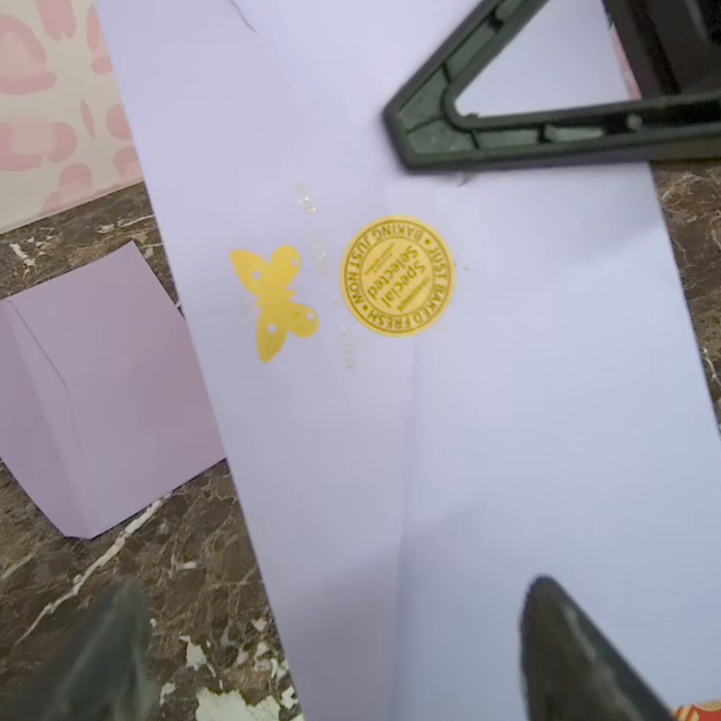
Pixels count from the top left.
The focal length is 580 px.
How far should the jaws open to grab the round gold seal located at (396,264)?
2.5 centimetres
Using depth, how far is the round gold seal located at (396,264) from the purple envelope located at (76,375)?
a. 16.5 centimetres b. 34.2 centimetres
b
